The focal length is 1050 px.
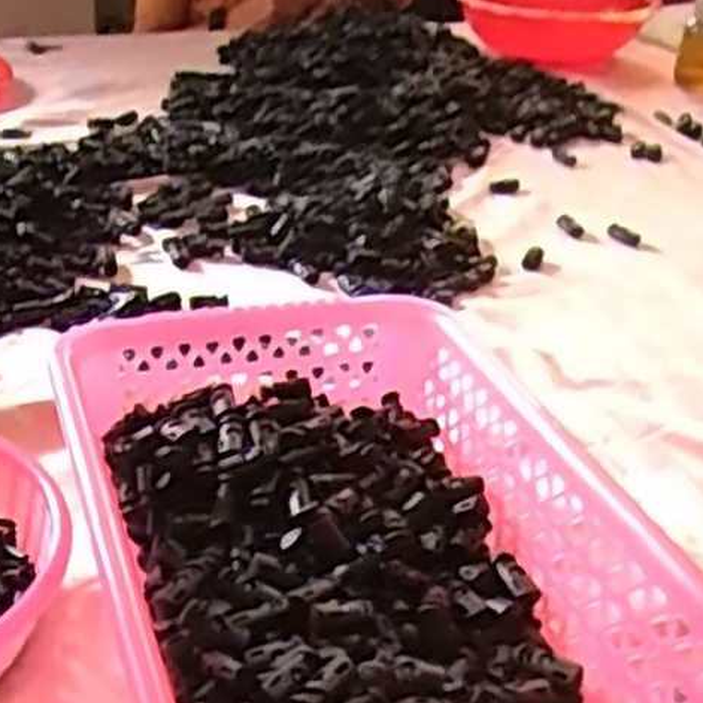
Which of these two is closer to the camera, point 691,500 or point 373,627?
point 373,627

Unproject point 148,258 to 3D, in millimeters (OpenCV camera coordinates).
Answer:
(-152, -69, 775)

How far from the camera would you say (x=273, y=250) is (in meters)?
0.782

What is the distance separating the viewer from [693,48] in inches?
51.34

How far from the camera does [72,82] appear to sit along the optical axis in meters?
1.093

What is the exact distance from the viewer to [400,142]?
986 millimetres

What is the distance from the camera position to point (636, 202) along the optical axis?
3.171 ft

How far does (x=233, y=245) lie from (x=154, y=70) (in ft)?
1.506

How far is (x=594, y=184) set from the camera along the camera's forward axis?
1.002 metres

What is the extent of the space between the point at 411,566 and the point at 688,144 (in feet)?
2.547

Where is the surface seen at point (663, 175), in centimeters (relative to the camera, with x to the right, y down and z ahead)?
(29.1, -16.5, 104.2)

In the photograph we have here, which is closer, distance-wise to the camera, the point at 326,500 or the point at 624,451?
the point at 326,500

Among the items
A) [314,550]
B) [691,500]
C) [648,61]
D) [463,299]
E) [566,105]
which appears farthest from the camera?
[648,61]

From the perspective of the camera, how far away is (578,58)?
1.336 m

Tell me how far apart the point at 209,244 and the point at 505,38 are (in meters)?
0.690

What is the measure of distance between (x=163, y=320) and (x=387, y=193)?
33.0 centimetres

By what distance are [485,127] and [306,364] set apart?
22.52 inches

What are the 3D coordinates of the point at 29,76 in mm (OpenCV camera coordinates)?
(-345, -294, 1104)

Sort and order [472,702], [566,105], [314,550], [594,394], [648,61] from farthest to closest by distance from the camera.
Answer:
[648,61], [566,105], [594,394], [314,550], [472,702]

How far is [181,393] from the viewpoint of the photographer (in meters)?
0.549

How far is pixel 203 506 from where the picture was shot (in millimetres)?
463

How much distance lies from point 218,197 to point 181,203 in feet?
0.110

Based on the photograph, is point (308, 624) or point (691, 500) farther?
point (691, 500)
